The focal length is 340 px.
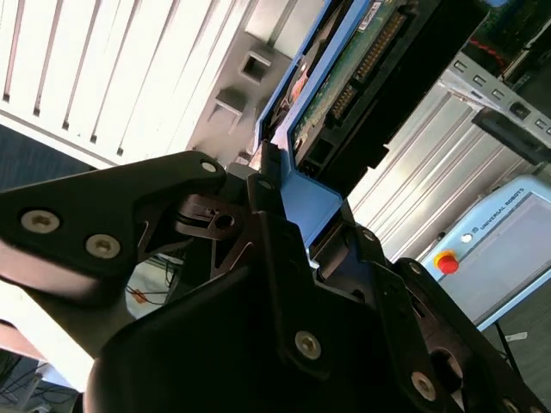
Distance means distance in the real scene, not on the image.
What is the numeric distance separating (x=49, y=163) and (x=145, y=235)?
1.601 m

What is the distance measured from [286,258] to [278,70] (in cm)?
39.6

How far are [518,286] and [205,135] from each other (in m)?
0.605

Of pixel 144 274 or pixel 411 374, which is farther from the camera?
pixel 144 274

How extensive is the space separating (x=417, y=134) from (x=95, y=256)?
490mm

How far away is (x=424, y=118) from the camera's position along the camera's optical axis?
0.468 meters

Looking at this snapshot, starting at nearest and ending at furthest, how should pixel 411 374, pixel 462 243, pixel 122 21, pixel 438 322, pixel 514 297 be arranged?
pixel 411 374 → pixel 438 322 → pixel 122 21 → pixel 462 243 → pixel 514 297

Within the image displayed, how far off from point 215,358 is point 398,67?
104 millimetres

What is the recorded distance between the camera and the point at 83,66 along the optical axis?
43.7 cm

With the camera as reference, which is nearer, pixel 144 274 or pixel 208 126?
pixel 208 126

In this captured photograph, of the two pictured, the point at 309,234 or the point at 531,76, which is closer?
the point at 309,234

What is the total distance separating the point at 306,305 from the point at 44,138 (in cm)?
54.5

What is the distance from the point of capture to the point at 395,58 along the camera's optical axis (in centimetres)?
11.2

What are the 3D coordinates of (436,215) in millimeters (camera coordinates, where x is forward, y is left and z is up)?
(550, -264, -18)

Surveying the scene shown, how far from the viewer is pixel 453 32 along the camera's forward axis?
0.349 feet

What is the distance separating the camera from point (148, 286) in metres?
1.570

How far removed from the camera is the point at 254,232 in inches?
3.68

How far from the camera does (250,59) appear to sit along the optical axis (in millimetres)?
397

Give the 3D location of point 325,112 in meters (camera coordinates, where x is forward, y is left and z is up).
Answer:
(0.128, -0.019, 0.035)

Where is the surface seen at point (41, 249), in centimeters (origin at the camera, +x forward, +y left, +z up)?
(6.1, 4.2, -0.8)

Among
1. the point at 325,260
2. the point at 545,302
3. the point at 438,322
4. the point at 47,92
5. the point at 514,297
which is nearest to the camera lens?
the point at 438,322

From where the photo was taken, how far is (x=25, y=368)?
1.859m

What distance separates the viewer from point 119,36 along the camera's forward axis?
0.418 m
